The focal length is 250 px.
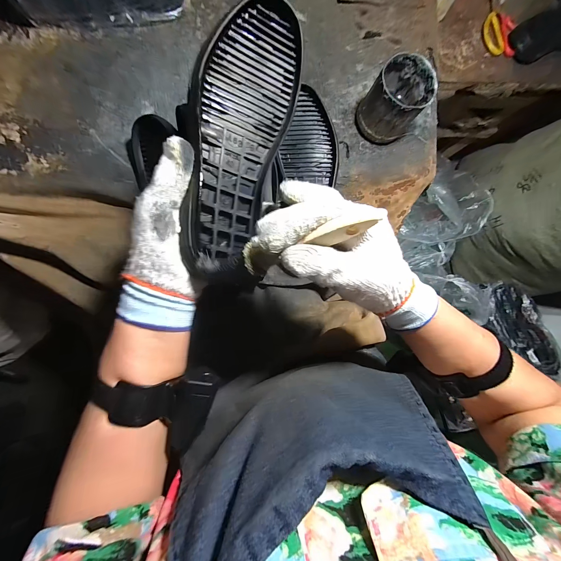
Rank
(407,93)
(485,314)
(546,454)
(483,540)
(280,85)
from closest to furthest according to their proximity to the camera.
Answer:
(483,540)
(546,454)
(280,85)
(407,93)
(485,314)

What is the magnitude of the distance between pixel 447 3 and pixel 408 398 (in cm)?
77.7

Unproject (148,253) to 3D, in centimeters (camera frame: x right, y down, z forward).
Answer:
(-11.1, -2.2, 20.8)

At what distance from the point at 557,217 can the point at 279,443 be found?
2.914ft

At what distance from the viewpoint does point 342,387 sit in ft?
0.855

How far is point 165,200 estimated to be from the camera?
0.207 m

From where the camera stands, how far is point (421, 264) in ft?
2.820

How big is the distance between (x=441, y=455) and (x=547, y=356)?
35.96 inches

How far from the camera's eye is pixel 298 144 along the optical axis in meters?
0.401

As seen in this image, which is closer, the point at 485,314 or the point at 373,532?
the point at 373,532

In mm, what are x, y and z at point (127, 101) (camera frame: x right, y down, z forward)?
(-247, -289, 400)

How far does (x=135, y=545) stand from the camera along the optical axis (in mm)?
193

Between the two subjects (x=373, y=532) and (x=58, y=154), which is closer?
(x=373, y=532)

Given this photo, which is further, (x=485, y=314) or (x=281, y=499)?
(x=485, y=314)

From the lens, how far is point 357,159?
44.4cm

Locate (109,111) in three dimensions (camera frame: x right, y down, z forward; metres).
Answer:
(-0.270, -0.268, 0.391)

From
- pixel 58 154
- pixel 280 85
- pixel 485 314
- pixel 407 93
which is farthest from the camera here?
pixel 485 314

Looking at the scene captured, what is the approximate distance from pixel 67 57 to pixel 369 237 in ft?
1.842

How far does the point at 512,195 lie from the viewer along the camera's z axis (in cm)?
76.0

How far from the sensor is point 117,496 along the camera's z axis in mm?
214

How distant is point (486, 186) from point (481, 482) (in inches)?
39.15

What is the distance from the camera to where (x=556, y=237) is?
0.655 meters
